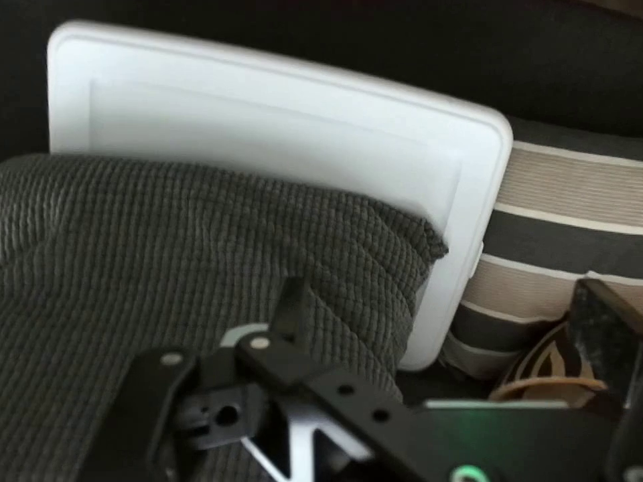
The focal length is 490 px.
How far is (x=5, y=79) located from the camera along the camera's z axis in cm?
79.3

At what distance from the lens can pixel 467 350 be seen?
777 mm

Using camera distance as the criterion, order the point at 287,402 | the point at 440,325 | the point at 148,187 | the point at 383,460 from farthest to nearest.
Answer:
1. the point at 440,325
2. the point at 148,187
3. the point at 287,402
4. the point at 383,460

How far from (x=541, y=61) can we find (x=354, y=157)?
0.296 meters

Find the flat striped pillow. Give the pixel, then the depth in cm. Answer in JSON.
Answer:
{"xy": [623, 248], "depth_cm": 62.7}

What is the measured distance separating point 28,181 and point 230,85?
9.84 inches

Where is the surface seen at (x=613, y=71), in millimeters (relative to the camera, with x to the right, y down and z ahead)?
(391, -227, 643)

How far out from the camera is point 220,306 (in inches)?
19.41

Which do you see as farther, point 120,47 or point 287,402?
point 120,47

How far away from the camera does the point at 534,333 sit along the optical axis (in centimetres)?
72.3

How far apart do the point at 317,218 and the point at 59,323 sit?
0.284 metres

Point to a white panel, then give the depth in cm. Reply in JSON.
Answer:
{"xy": [261, 127], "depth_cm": 60.4}

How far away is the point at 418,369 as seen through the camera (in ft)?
2.463

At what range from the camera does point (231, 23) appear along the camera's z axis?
0.702 metres

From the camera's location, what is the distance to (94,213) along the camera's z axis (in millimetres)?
544

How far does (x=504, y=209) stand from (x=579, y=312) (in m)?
0.521

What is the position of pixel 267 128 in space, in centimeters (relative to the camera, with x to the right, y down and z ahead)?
(-6.5, -13.8, 60.3)

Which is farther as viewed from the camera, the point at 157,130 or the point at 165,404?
the point at 157,130

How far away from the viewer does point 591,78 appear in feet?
2.132
